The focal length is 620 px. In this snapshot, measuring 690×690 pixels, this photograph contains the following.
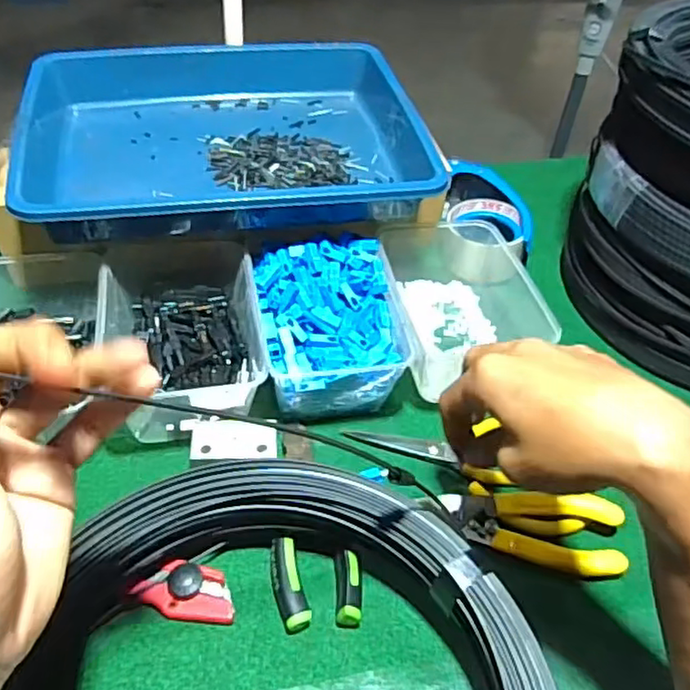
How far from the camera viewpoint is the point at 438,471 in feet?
1.567

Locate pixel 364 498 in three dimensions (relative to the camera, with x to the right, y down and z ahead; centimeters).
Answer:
(1.2, 9.4, 38.4)

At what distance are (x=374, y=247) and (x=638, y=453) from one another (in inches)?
13.07

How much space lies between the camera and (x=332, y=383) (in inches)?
18.56

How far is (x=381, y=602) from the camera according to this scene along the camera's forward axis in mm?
407

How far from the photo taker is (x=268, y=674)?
370 millimetres

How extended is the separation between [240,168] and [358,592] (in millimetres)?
382

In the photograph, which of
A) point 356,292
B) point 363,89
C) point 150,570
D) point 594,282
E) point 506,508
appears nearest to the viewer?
point 150,570

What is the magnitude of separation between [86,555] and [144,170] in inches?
13.84

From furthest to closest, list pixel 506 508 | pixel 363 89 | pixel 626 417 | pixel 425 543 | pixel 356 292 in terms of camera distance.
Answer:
pixel 363 89
pixel 356 292
pixel 506 508
pixel 425 543
pixel 626 417

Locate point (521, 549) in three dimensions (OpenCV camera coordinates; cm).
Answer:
(12.1, 14.1, 42.9)

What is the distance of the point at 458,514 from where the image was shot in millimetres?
445

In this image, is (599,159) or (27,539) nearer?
(27,539)

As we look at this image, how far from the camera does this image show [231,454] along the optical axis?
17.77 inches

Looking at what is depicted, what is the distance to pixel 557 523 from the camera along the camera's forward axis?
442 millimetres

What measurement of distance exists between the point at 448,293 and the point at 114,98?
396 millimetres

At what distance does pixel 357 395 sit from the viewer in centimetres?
49.1

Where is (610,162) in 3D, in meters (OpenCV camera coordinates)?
(0.224, -0.154, 0.527)

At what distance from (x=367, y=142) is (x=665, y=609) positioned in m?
0.492

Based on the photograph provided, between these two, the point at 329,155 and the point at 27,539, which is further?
the point at 329,155

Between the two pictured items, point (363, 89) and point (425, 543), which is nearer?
point (425, 543)

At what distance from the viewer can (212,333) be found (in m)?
0.536

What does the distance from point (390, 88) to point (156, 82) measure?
9.65 inches
